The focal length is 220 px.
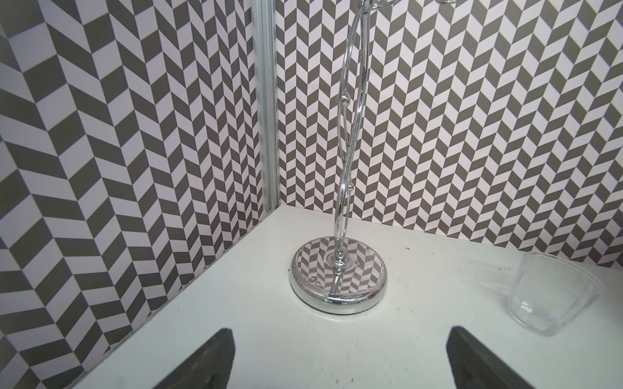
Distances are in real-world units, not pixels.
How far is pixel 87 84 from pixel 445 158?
544 mm

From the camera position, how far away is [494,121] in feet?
1.350

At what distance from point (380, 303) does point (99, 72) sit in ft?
1.402

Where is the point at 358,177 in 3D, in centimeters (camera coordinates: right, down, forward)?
(8.5, -5.6, 51.5)

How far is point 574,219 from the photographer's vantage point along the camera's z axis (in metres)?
0.433

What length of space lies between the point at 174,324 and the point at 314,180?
0.373m

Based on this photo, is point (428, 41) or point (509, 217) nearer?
point (428, 41)

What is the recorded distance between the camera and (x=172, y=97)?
11.83 inches

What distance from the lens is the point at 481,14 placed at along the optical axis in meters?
0.365

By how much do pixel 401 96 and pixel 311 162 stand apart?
23.5cm

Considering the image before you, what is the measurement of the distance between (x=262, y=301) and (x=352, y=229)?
0.261m

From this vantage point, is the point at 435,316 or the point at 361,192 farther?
the point at 361,192

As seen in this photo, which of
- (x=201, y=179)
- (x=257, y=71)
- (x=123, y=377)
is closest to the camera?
(x=123, y=377)

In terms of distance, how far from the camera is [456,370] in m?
0.081

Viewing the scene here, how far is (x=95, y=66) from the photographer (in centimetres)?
22.0

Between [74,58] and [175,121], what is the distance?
108 mm

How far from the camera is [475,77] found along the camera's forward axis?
396 mm

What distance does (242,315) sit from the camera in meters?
0.303

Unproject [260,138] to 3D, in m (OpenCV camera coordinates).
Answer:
(-0.146, -0.140, 0.511)

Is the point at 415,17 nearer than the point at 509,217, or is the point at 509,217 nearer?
the point at 415,17

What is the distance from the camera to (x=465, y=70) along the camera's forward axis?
39.5 centimetres

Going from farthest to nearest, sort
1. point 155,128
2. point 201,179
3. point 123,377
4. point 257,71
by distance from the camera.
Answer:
point 257,71, point 201,179, point 155,128, point 123,377

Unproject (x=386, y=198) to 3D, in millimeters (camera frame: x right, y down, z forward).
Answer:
(150, -10, 515)
